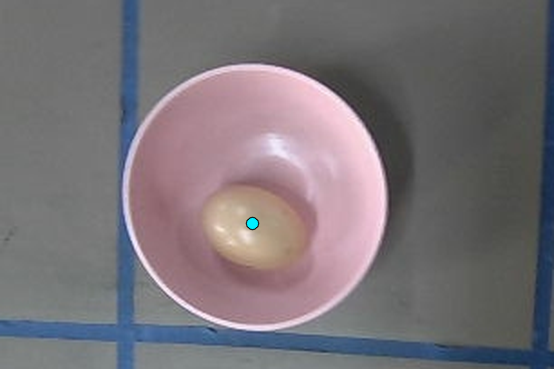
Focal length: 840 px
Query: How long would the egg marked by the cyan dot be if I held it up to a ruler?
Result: ~0.063 m
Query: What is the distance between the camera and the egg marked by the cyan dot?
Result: ~0.451 m
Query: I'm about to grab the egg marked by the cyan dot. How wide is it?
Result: ~0.043 m
